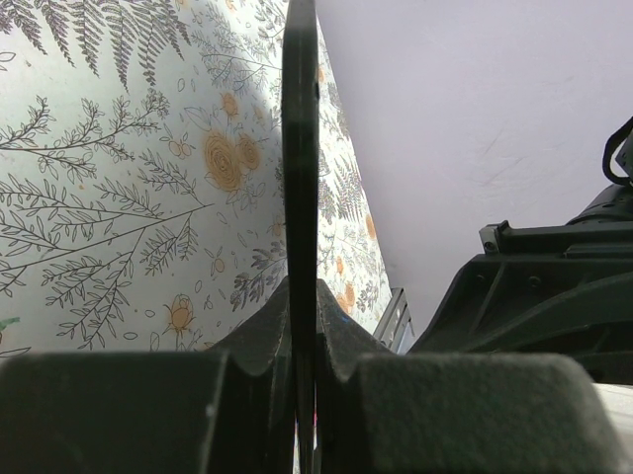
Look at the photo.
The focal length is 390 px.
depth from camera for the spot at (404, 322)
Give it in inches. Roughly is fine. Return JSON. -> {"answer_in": 26}
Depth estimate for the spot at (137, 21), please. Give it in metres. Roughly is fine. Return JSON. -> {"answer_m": 0.23}
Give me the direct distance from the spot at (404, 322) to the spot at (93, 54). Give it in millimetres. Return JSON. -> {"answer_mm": 598}
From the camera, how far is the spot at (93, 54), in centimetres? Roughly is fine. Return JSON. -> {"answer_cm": 19}
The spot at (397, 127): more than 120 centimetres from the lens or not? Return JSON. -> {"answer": false}
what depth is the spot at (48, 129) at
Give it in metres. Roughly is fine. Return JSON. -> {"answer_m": 0.16}
